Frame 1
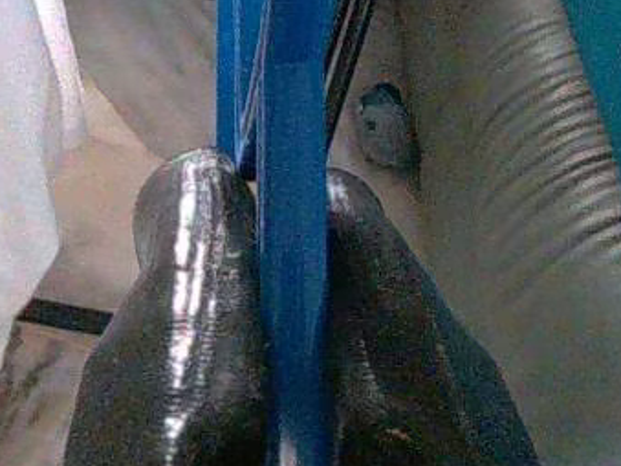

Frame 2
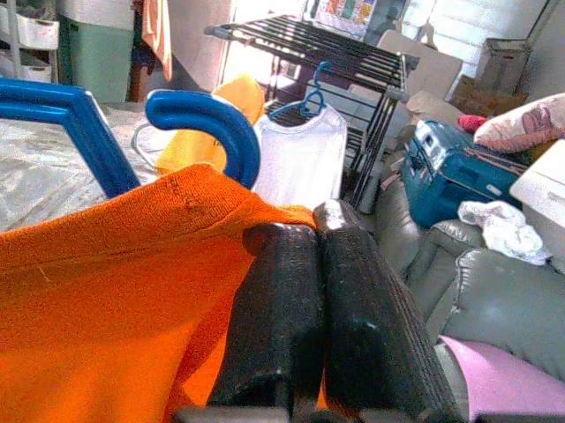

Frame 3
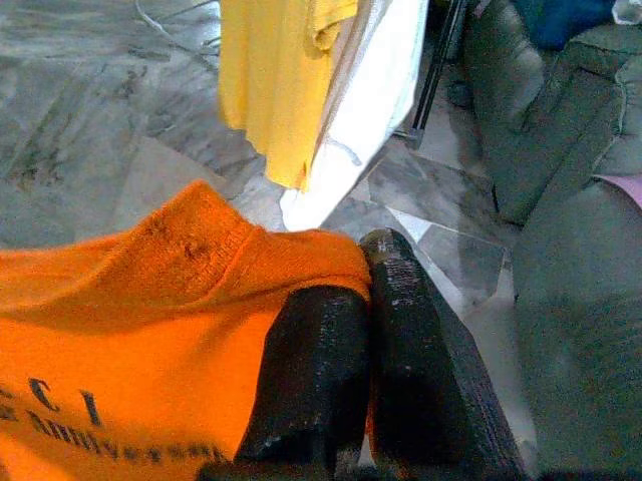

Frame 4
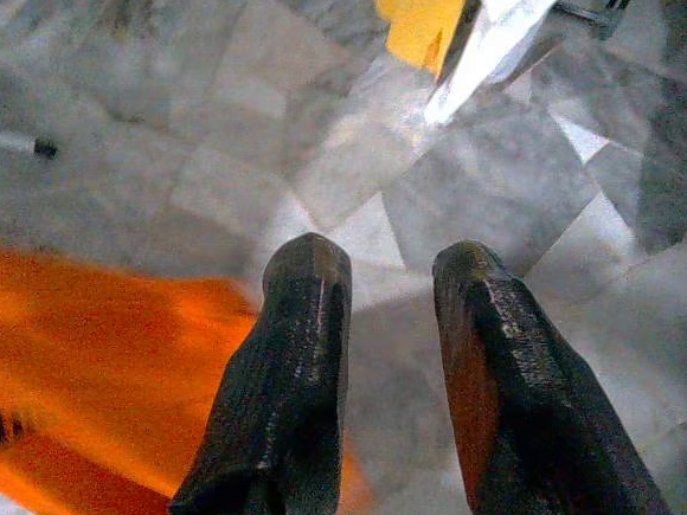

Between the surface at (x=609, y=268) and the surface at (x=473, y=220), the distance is 26.4 cm.
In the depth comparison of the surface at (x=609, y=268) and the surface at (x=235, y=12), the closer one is the surface at (x=609, y=268).
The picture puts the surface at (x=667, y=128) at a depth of 104.2 cm.
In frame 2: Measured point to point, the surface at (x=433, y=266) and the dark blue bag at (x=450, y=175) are 28.0 cm apart.
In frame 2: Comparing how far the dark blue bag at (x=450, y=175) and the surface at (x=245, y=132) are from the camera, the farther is the dark blue bag at (x=450, y=175).
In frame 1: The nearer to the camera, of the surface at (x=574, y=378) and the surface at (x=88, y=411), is the surface at (x=88, y=411).
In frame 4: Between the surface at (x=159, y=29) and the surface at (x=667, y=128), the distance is 115.7 cm.
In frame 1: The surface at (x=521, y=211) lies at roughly 68.9 cm from the camera.
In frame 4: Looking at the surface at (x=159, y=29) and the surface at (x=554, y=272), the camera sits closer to the surface at (x=554, y=272).
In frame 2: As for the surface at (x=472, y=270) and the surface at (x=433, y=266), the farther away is the surface at (x=433, y=266).
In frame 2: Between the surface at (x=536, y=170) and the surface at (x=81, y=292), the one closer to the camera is the surface at (x=81, y=292).
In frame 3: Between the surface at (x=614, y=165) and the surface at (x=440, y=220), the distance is 51.1 cm.
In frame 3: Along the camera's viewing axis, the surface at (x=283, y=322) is 6.7 cm out.
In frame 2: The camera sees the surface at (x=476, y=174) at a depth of 105.6 cm.
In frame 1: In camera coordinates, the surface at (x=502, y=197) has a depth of 72.8 cm.
